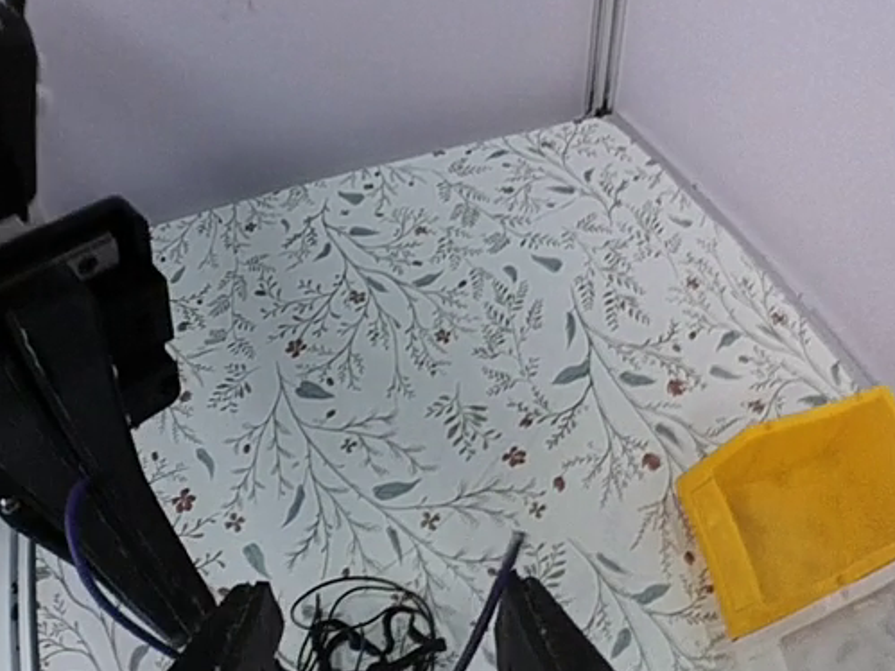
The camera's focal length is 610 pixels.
**By how much should the gripper move forward to bring its tips level with the yellow bin at pixel <816, 497> (cm)? Round it.**
20 cm

**Which side of the fingers is the yellow bin at pixel <816, 497> on, and how far over (cm)? Round it.**
33 cm right

